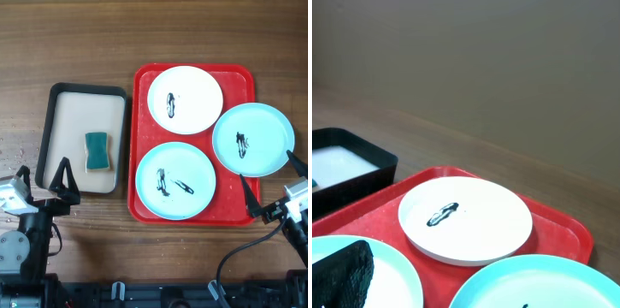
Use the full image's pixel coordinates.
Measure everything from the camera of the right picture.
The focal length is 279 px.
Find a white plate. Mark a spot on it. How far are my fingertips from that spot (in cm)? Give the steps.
Where the fingertips would meet: pixel (505, 254), depth ≈ 9.5 cm
White plate: pixel (464, 221), depth ≈ 39.6 cm
Forward = object depth - fingertip depth = 39.6 - 9.5 = 30.1 cm
Right of the fingertips ≈ -5.9 cm
Down from the fingertips ≈ 6.4 cm
Distance = sqrt(forward^2 + right^2 + down^2) = sqrt(30.1^2 + (-5.9)^2 + 6.4^2) = 31.3 cm
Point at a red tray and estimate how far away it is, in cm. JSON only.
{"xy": [564, 235], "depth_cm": 41.4}
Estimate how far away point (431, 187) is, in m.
0.428
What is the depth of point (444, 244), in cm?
34.7
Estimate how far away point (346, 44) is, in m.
0.788
